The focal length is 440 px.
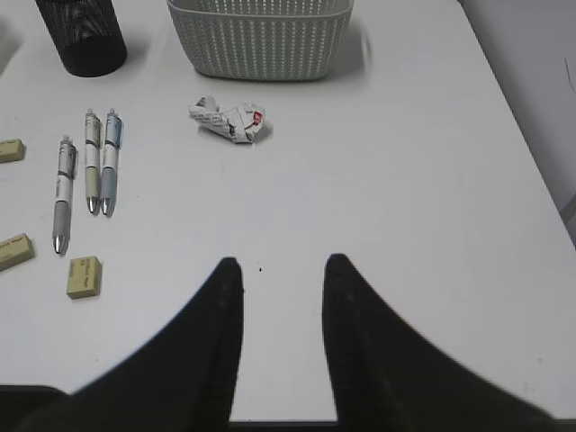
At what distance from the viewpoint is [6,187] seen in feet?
1.353

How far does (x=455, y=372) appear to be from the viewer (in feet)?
0.228

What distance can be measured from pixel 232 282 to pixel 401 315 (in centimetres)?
27.1

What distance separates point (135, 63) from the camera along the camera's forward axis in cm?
52.7

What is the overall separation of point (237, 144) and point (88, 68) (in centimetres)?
20.3

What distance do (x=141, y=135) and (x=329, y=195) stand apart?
0.205m

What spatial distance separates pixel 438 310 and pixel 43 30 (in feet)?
1.861

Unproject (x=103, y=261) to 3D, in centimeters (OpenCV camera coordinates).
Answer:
(-15.5, 5.1, 36.7)

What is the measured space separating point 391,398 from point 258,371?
275 mm

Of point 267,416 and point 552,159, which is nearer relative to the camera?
point 267,416

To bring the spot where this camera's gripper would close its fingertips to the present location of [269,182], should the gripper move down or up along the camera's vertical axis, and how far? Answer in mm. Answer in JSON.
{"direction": "up", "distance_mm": 42}

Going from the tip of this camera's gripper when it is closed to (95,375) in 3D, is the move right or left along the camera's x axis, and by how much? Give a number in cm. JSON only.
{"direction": "left", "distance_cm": 13.6}

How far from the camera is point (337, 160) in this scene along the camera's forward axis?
43.7 cm

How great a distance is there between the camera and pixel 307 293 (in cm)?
35.2

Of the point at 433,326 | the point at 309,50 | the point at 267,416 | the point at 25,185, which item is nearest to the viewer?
the point at 267,416

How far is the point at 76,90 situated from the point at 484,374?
0.484 metres

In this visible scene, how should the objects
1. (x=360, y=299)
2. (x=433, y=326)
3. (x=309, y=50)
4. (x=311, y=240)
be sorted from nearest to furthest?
(x=360, y=299), (x=433, y=326), (x=311, y=240), (x=309, y=50)

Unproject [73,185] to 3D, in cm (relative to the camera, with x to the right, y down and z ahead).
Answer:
(-20.3, -1.3, 41.6)

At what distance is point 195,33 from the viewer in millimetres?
462

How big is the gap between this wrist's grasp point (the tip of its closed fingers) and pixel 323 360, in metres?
0.222

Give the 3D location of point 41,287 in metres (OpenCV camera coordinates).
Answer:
(-0.197, 0.070, 0.353)

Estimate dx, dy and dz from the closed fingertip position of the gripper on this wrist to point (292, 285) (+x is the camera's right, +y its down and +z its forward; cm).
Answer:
(0.3, 4.4, 23.5)

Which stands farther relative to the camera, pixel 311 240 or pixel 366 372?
pixel 311 240

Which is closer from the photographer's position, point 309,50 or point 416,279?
point 416,279

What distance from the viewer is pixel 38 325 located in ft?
1.100

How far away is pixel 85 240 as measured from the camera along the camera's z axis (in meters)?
0.379

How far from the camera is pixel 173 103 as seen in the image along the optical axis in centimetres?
48.6
